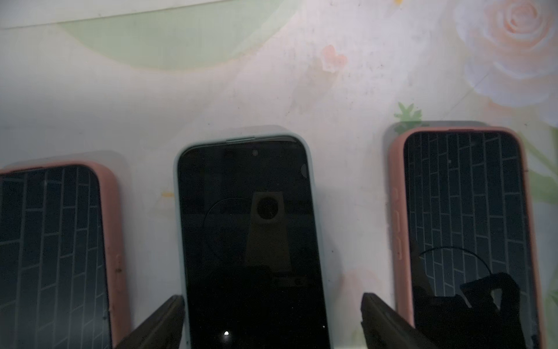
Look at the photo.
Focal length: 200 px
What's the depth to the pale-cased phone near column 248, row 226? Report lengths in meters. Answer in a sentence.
Looking through the camera, the pale-cased phone near column 248, row 226 is about 0.104 meters away.
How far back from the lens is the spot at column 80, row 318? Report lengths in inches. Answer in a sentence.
The spot at column 80, row 318 appears at a camera distance of 3.8 inches.
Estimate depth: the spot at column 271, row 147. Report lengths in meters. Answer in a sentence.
The spot at column 271, row 147 has a depth from the camera of 0.108 meters.
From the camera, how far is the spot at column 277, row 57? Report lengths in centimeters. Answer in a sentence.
The distance from the camera to the spot at column 277, row 57 is 12.0 centimeters.
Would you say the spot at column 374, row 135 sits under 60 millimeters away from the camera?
no
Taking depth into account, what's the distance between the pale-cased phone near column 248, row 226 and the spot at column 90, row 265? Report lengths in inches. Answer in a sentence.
The real-world distance between the pale-cased phone near column 248, row 226 and the spot at column 90, row 265 is approximately 3.2 inches.
